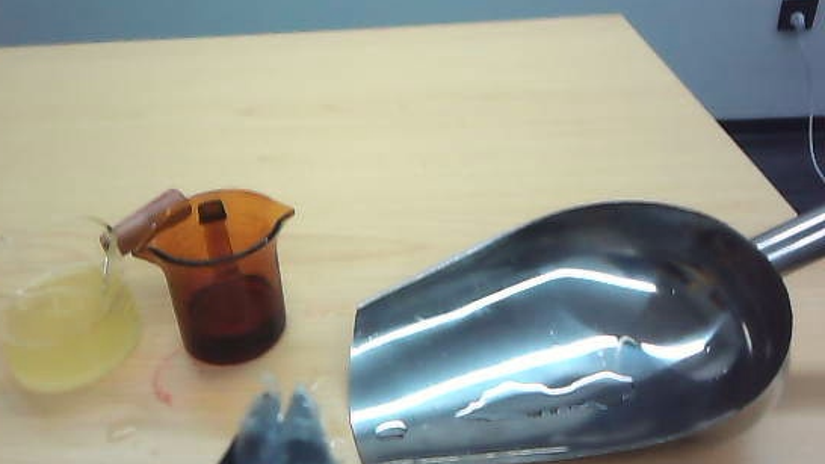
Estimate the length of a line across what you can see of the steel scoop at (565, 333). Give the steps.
Actual span ≈ 16.5 cm
Edge pixels: (350, 358), (791, 307)
Span in the image = √((791 − 350)² + (358 − 307)²) = 444 px
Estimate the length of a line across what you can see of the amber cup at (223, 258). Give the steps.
Actual span ≈ 8.5 cm
Edge pixels: (171, 190), (282, 334)
Span in the image = √((282 − 171)² + (334 − 190)²) = 182 px
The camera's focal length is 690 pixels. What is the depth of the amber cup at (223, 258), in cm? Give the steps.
Distance = focal length × actual span ÷ span in the image = 690 × 8.5 ÷ 182 = 32.2 cm
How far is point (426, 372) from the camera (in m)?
0.284
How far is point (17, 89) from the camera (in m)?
0.637
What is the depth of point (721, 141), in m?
0.457
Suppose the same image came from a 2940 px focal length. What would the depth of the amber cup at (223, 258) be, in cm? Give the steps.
Distance = focal length × actual span ÷ span in the image = 2940 × 8.5 ÷ 182 = 137.3 cm
